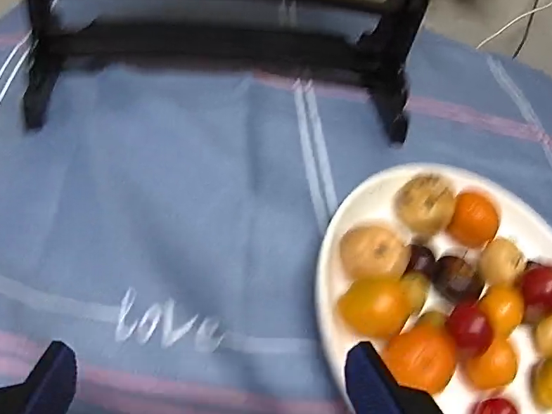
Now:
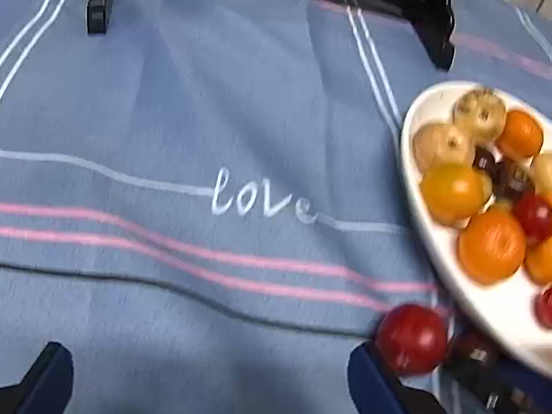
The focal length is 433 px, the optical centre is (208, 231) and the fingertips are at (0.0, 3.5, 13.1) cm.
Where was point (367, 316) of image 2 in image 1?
out of view
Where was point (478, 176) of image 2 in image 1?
[407, 286]
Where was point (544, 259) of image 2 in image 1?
[483, 368]
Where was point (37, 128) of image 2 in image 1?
out of view
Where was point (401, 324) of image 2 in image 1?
out of view
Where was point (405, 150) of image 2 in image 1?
[323, 264]
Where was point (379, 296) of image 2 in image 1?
out of view
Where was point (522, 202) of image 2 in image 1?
[458, 312]
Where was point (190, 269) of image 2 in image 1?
[91, 396]
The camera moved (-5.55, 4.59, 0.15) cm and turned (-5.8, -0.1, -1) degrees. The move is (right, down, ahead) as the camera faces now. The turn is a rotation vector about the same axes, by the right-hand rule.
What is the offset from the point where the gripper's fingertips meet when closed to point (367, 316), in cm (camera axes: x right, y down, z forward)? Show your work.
In image 1: out of view, so can't triangulate
Depth by eye ≈ 21.7 cm
Right of the camera ≈ 8.5 cm
Down from the camera ≈ 4.6 cm
From the fingertips = (right, down, depth) - fingertips = (8.5, 4.6, 21.7) - (0.0, 3.5, 13.1) = (8.5, 1.1, 8.6) cm
Is that point where the fingertips would close? no
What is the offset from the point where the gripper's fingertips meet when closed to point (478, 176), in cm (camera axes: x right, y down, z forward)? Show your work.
In image 1: (407, 286)
Lens distortion: too large to triangulate
Depth by eye ≈ 23.0 cm
Right of the camera ≈ 16.8 cm
Down from the camera ≈ -3.4 cm
From the fingertips = (right, down, depth) - fingertips = (16.8, -3.4, 23.0) - (0.0, 3.5, 13.1) = (16.8, -6.9, 9.9) cm
Is that point where the fingertips would close? no
